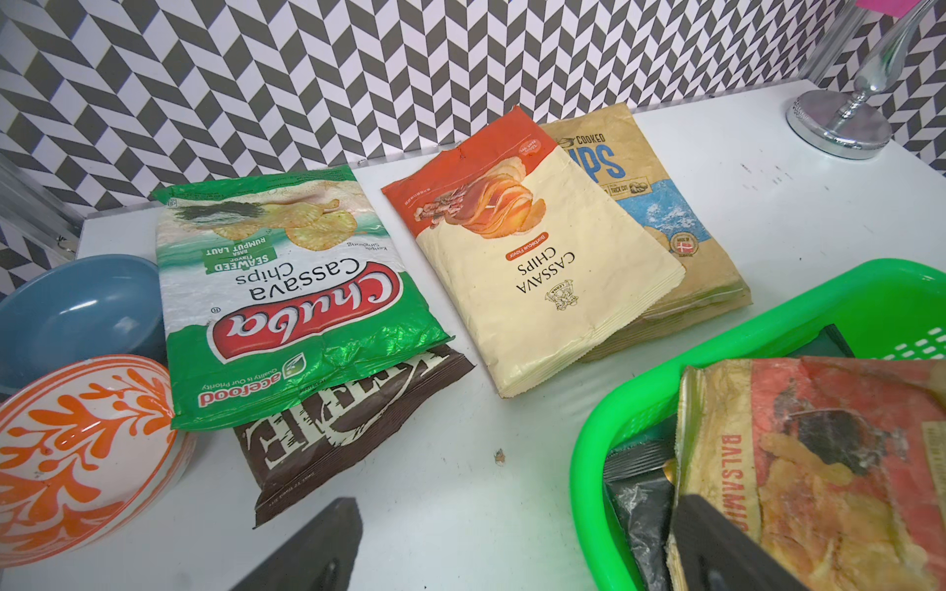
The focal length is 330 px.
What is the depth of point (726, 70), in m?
0.553
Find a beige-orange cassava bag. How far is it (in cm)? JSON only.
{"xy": [550, 267], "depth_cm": 32.8}
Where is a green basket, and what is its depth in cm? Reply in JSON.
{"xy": [885, 302], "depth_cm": 27.1}
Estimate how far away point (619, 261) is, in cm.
31.4
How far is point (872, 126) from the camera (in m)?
0.514
